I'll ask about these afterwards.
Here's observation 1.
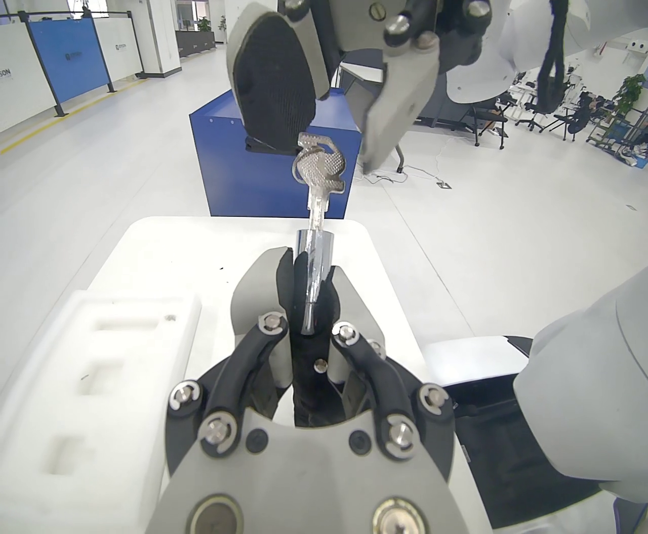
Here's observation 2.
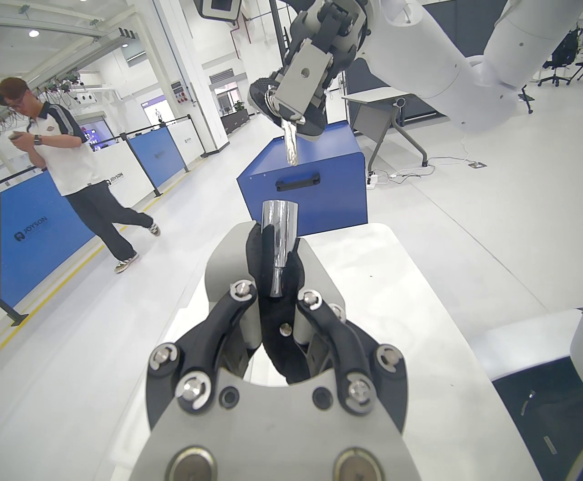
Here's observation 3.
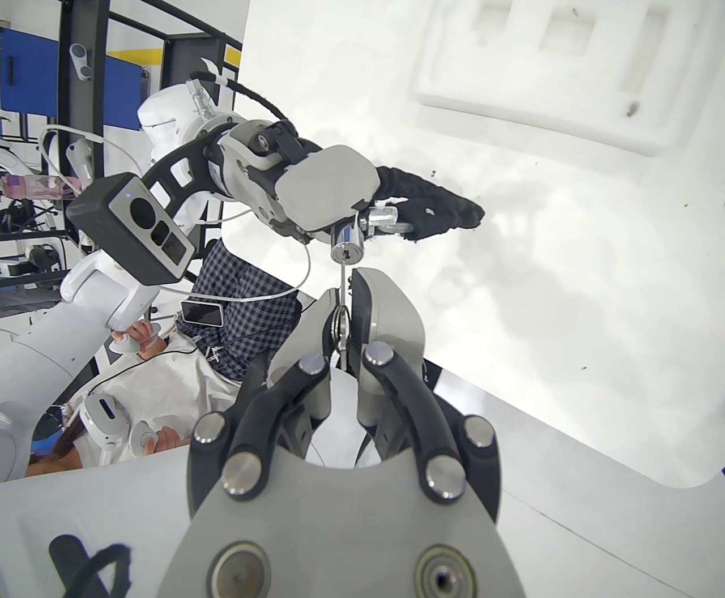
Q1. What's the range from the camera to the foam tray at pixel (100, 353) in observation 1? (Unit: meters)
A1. 0.327 m

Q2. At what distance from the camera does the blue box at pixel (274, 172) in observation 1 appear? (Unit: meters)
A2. 0.621 m

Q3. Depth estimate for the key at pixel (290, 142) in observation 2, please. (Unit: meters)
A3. 0.135 m

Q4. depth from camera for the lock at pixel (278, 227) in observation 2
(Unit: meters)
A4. 0.117 m

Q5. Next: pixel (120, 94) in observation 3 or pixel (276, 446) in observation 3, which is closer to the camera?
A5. pixel (276, 446) in observation 3

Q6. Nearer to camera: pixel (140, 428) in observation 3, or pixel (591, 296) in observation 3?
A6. pixel (591, 296) in observation 3

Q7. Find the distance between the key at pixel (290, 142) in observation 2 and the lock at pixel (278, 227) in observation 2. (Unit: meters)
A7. 0.058 m

